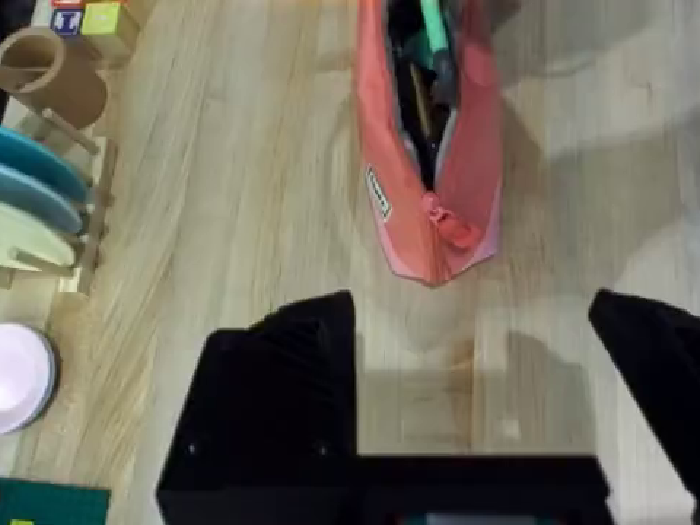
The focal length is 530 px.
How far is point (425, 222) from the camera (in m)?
0.309
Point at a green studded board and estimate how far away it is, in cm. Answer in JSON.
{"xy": [59, 502], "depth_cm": 36.7}
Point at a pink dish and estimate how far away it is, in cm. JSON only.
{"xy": [0, 381], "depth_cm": 38.7}
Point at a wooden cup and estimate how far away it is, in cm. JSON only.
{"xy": [50, 76], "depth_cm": 39.4}
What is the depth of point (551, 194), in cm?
38.4
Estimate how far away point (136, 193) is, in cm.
42.5
